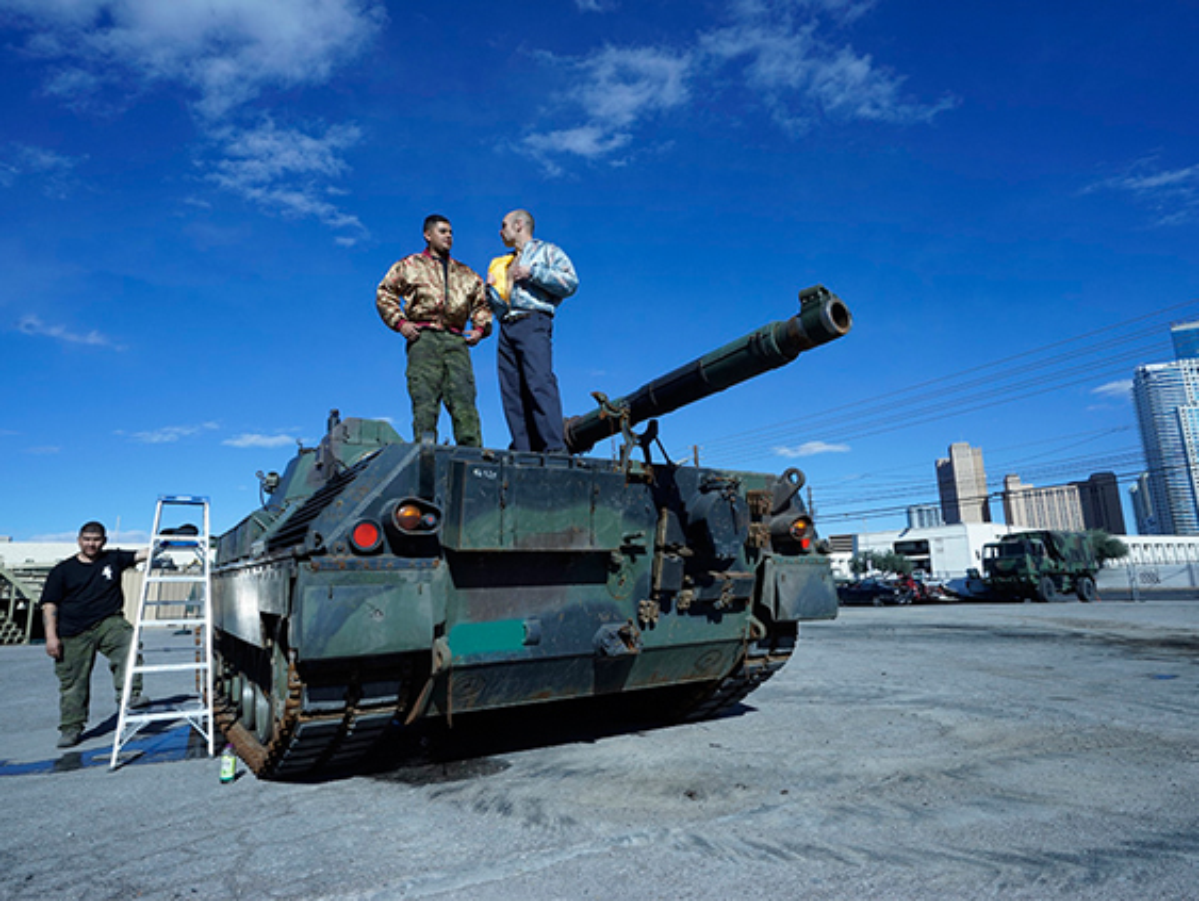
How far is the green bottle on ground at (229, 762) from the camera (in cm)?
474.2
